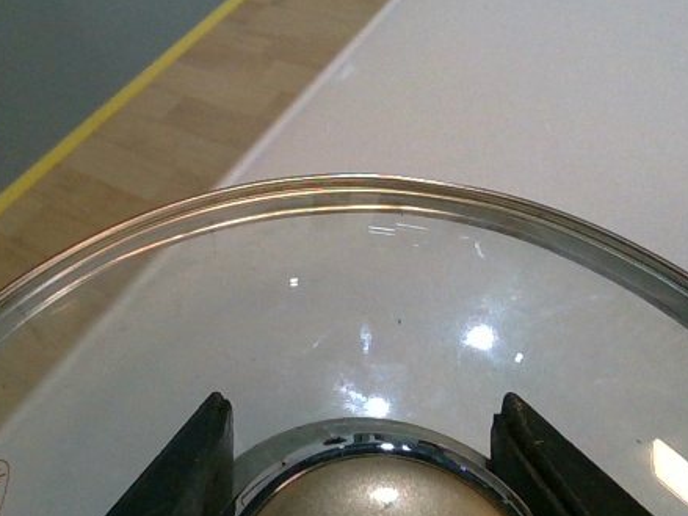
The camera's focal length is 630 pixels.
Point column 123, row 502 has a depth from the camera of 7 centimeters.
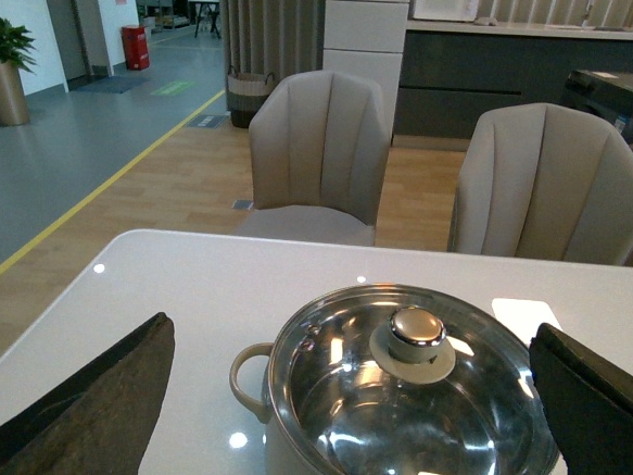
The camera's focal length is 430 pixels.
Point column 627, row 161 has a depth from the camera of 104 centimeters.
